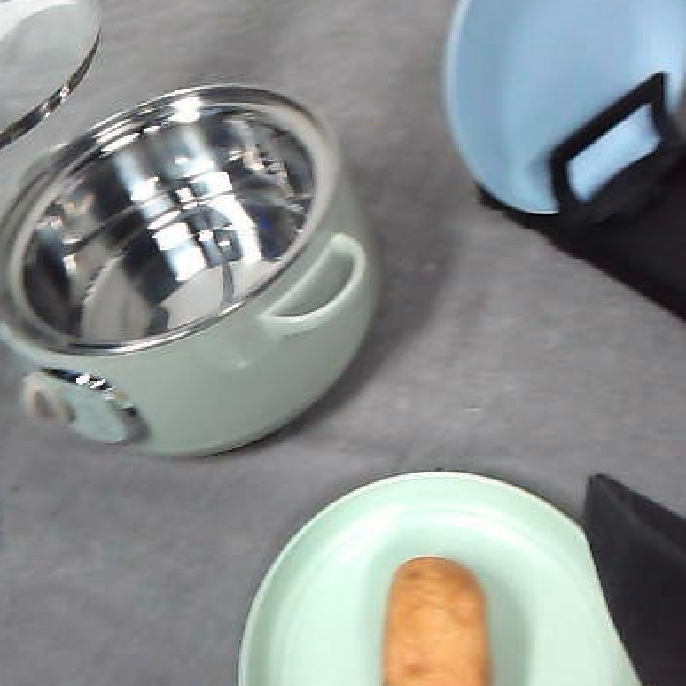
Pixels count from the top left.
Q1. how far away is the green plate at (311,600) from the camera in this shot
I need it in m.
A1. ~0.450 m

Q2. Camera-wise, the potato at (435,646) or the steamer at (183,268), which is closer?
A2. The potato

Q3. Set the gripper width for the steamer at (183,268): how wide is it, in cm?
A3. ~22.7 cm

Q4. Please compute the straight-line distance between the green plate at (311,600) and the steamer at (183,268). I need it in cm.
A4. ~27.0 cm

